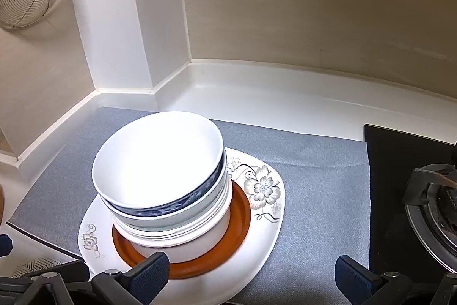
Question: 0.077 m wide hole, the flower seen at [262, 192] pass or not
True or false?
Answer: true

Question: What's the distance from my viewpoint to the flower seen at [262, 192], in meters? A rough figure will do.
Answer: 0.31 m

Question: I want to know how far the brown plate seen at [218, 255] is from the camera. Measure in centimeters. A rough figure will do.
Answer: 26 cm

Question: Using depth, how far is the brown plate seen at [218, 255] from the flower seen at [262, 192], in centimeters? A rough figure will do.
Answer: 9 cm

